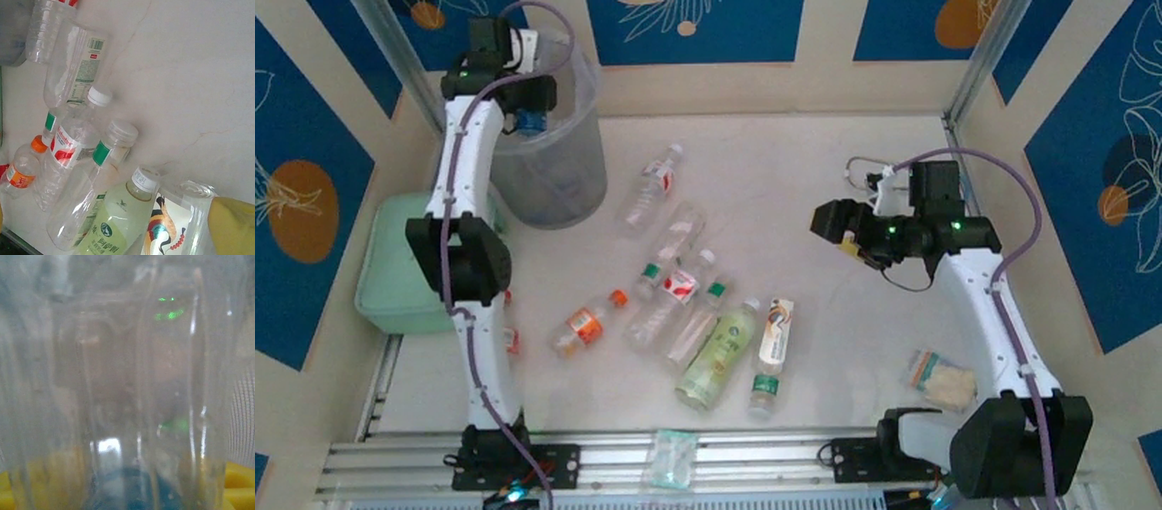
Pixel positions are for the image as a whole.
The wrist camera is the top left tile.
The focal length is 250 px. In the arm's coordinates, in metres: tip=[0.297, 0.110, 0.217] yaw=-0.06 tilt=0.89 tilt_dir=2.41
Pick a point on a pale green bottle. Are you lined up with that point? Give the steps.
Pale green bottle: at (118, 220)
Going straight down, the gripper lands at: (253, 159)
Gap right in the image ≈ -0.122 m
Gap up in the image ≈ -0.074 m
Image right, in the arm's axes = (cos(yaw), sin(yaw)) = (cos(-0.06), sin(-0.06)) = (0.998, -0.060)
Image up, in the arm's axes = (-sin(yaw), cos(yaw)) = (0.060, 0.998)
Move = gap right × image right + gap up × image up = -0.122 × (0.998, -0.060) + (-0.074) × (0.060, 0.998) = (-0.126, -0.067) m
New position = tip + move = (0.297, 0.110) + (-0.126, -0.067) = (0.171, 0.043) m
Length of the move = √((-0.126)² + (-0.067)²) = 0.143 m
Lined up (within 0.02 m)? 0.143 ≥ 0.02, so no
